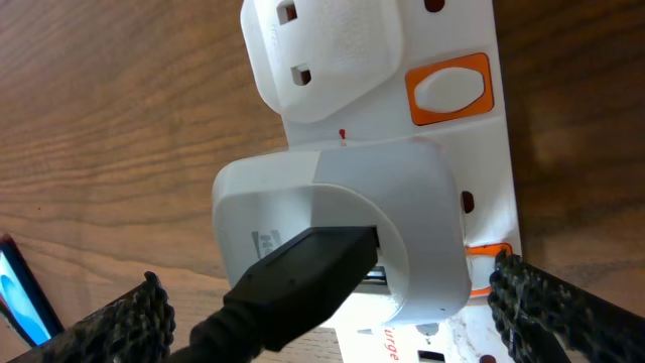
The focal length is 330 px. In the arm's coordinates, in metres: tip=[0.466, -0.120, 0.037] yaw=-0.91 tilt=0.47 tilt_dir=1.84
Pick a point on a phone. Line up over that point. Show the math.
Phone: at (32, 318)
Going straight down, the gripper lands at: (369, 236)
Offset right in the picture ~ -0.334 m
Offset up in the picture ~ -0.154 m
Picture right, in the arm's axes = (cos(yaw), sin(yaw)) = (cos(-0.91), sin(-0.91)) = (0.614, -0.790)
Picture up, in the arm's axes = (-sin(yaw), cos(yaw)) = (0.790, 0.614)
Move = offset right * picture right + offset up * picture up = -0.334 * (0.614, -0.790) + (-0.154) * (0.790, 0.614) = (-0.327, 0.169) m
Goal = tip + move = (0.466, -0.120) + (-0.327, 0.169) = (0.139, 0.049) m
Distance to move = sqrt((-0.327)**2 + 0.169**2) = 0.368 m
Already lined up (within 0.02 m)? 0.368 >= 0.02, so no
